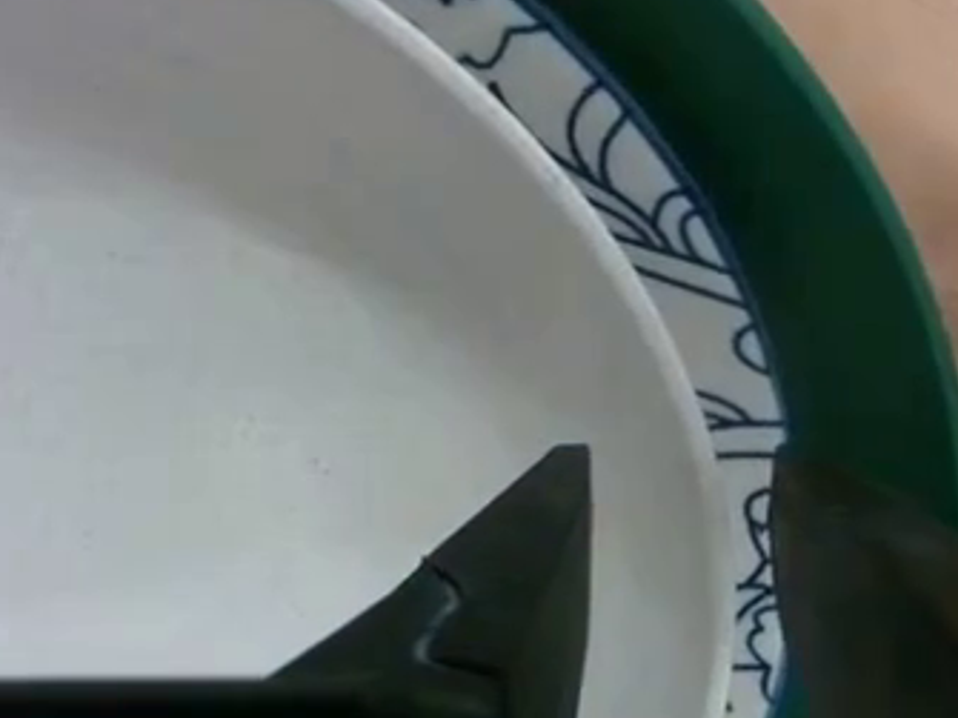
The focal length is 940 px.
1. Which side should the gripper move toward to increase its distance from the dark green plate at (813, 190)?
left
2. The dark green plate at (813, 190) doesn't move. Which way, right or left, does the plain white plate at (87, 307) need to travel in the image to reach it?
right
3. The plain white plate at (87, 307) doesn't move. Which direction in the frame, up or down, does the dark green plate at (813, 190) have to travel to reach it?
down
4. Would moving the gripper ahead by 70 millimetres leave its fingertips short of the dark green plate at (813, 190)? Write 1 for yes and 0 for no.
0
